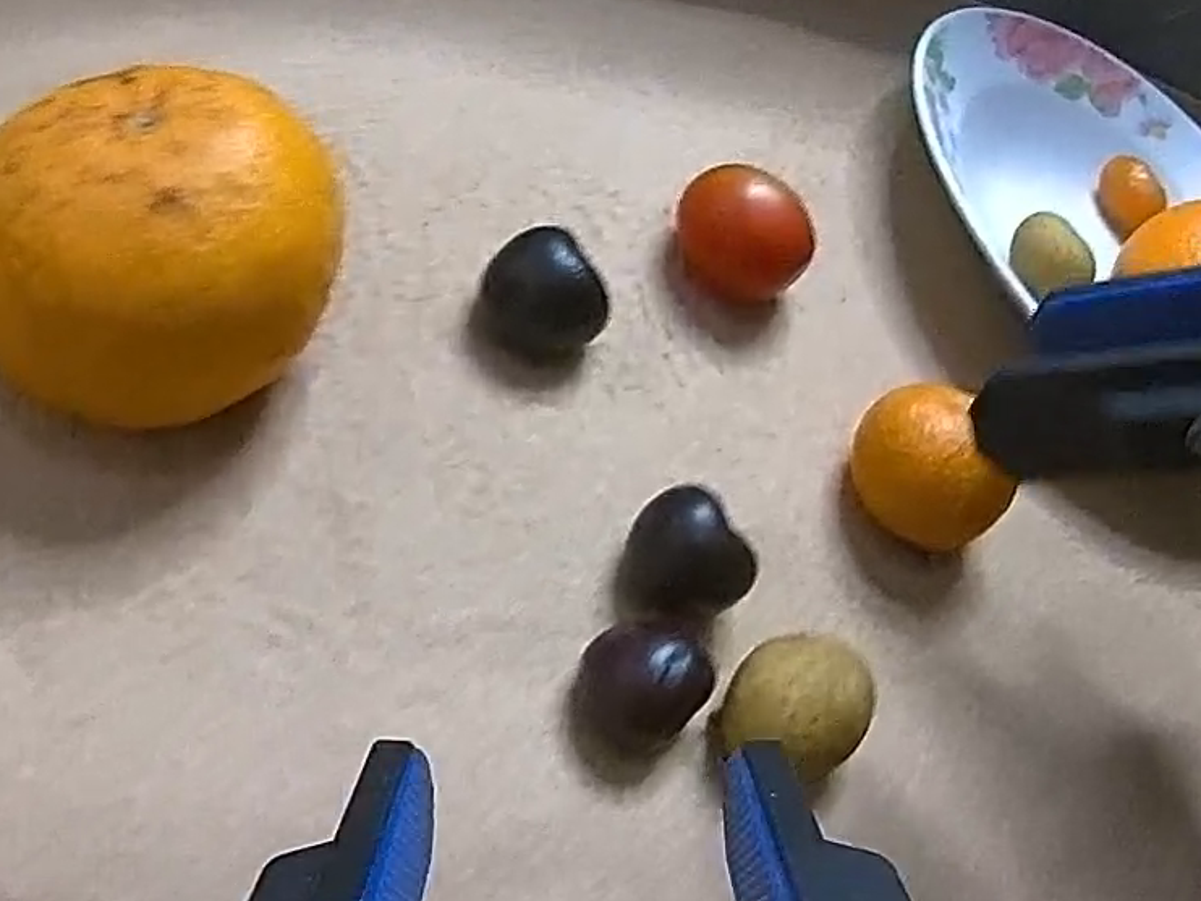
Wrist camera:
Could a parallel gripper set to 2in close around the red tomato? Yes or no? Yes.
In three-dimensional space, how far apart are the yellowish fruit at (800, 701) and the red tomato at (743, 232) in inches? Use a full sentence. Measured in 3D, the distance from the yellowish fruit to the red tomato is 3.6in.
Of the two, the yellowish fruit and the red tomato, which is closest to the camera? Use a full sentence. Between the red tomato and the yellowish fruit, the nearer to the camera turns out to be the yellowish fruit.
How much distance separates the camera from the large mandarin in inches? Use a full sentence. Relative to the camera, the large mandarin sits at a depth of 4.9in.
